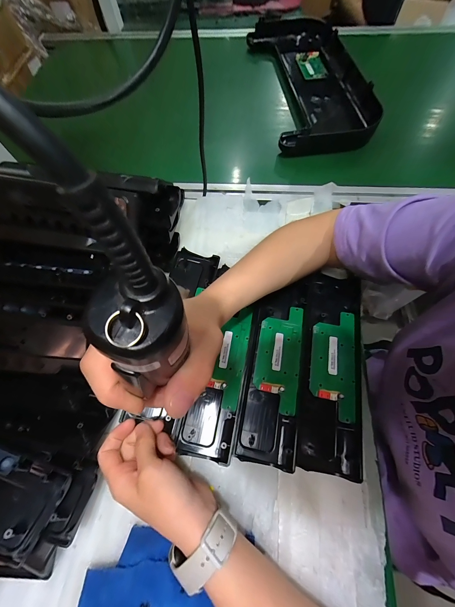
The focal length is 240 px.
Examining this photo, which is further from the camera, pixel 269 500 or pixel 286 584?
pixel 269 500

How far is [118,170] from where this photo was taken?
1053 mm

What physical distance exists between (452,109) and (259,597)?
4.383 feet

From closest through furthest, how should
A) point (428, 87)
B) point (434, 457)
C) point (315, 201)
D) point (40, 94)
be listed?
point (434, 457)
point (315, 201)
point (428, 87)
point (40, 94)

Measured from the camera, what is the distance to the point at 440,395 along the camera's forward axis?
22.7 cm

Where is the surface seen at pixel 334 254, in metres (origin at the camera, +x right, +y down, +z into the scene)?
(0.138, -0.062, 0.310)

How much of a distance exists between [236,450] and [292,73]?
0.835 m

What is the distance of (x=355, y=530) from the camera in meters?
0.249

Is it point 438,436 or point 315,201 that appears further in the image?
point 315,201

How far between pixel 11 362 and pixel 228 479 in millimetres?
285

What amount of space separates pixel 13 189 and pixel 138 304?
0.366m

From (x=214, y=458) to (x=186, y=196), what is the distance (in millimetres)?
429

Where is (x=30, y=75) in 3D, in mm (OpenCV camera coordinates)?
(-837, -967, 1022)

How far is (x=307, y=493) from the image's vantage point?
0.841ft

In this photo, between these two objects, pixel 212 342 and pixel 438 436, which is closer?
pixel 212 342

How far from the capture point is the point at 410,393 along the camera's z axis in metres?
0.254

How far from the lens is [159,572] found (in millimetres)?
235

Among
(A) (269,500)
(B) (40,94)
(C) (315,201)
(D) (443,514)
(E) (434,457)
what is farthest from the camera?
(B) (40,94)

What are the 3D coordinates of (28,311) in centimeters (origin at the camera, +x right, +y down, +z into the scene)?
(-24.3, 1.0, 29.4)

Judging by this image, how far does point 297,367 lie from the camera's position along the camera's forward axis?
306mm

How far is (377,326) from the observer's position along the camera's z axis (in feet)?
3.698

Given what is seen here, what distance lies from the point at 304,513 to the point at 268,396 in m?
0.118

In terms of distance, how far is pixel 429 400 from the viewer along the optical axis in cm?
23.8
